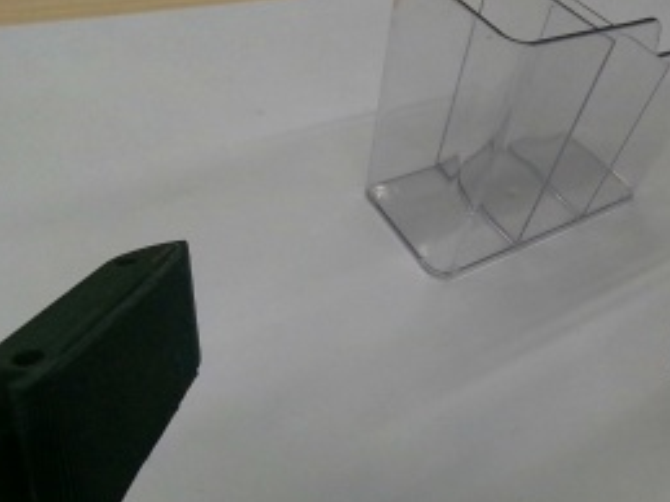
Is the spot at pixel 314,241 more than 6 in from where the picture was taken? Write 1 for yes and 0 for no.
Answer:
1
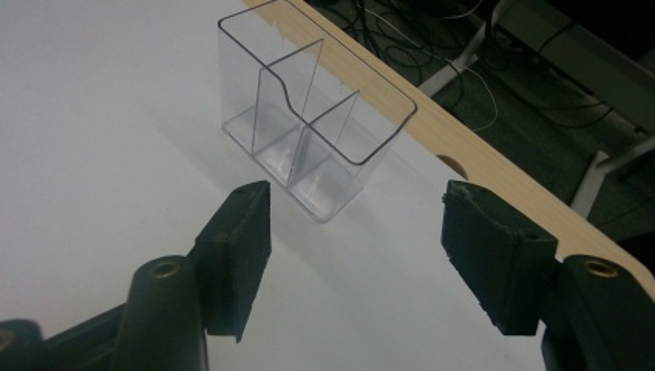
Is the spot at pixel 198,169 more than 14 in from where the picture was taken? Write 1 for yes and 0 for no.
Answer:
0
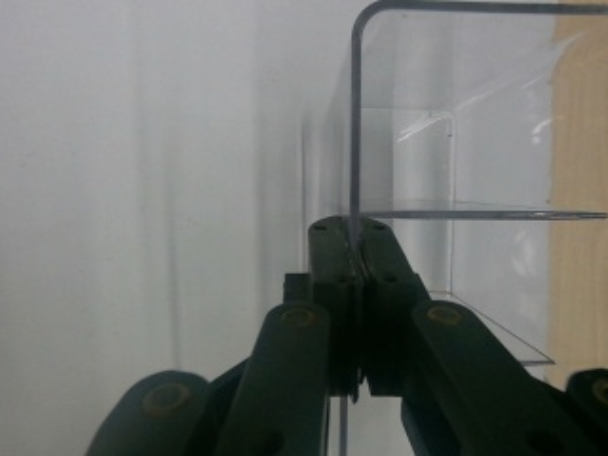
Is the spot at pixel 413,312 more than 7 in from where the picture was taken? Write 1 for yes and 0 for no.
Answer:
0
